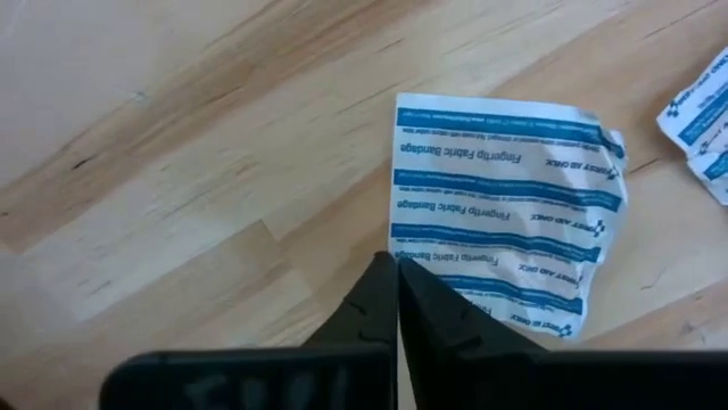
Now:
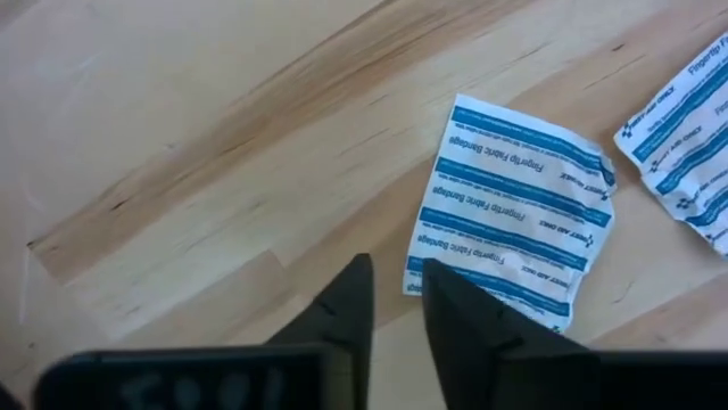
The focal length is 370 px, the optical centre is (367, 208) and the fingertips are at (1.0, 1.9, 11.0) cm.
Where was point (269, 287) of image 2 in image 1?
[259, 262]
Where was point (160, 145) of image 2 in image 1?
[127, 91]
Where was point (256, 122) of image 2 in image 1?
[241, 67]
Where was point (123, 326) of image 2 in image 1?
[92, 304]
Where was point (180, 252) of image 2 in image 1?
[155, 221]
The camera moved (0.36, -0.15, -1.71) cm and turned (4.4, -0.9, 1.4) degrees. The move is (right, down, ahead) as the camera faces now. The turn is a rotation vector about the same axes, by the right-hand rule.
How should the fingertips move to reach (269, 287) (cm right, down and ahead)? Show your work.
In image 1: (259, 262)
Lens distortion: small
Without the rotation = (259, 262) rotated by (-4.4, 0.9, -1.4) degrees = (265, 294)
Parallax in y = 294 − 287 = 7 px, too small to triangulate
Estimated depth ≈ 12.3 cm
Right of the camera = (x − centre x) × depth / focal length = (269 − 367) × 12.3 / 370 = -3.3 cm
Down from the camera = (y − centre y) × depth / focal length = (287 − 208) × 12.3 / 370 = 2.6 cm
From the fingertips = (right, down, depth) − fingertips = (-3.3, 2.6, 12.3) − (1.0, 1.9, 11.0) = (-4.3, 0.7, 1.3) cm
Between the fingers? maybe
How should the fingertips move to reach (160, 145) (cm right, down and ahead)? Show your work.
In image 1: (127, 91)
Lens distortion: small
Without the rotation = (127, 91) rotated by (-4.4, 0.9, -1.4) degrees = (138, 128)
Parallax in x = 138 − 160 = -22 px
Pixels from centre = 138 − 367 = -229 px
Depth = (focal length × move right − pixels from centre × move ahead) / parallax = (370 × 0.36 − (-229) × (-1.71)) / (-22) = (133.2 − 391.59) / (-22) = -258.39 / (-22) = 11.7 cm
Right of the camera = (x − centre x) × depth / focal length = (160 − 367) × 11.7 / 370 = -6.5 cm
Down from the camera = (y − centre y) × depth / focal length = (145 − 208) × 11.7 / 370 = -2.0 cm
From the fingertips = (right, down, depth) − fingertips = (-6.5, -2.0, 11.7) − (1.0, 1.9, 11.0) = (-7.5, -3.9, 0.7) cm
Between the fingers? no
